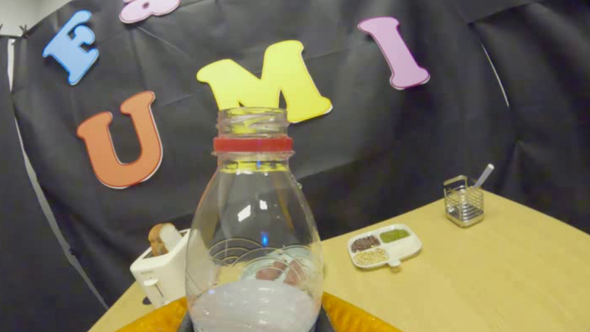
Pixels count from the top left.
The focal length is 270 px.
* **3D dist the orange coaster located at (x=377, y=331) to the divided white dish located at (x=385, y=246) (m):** 0.554
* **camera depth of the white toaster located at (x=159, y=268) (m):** 0.474
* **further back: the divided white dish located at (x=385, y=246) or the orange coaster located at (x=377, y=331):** divided white dish
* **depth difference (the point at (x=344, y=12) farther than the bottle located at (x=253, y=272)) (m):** 0.706
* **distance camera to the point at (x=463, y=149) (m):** 0.841
